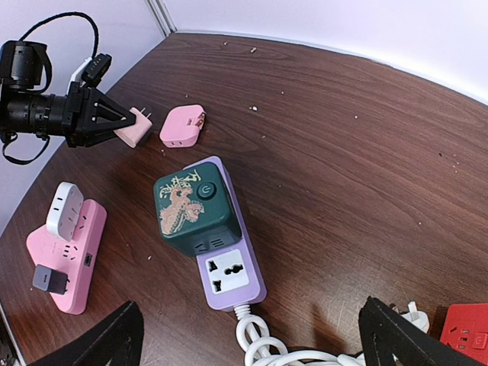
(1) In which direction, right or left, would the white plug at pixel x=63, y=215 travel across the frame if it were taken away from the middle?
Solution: Left.
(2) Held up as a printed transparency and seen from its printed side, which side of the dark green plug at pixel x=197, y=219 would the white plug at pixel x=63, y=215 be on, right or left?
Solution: Left.
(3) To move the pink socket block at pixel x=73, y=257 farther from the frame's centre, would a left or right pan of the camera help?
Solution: Right.
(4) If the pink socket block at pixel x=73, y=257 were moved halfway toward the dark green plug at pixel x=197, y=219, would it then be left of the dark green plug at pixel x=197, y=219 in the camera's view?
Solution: Yes.
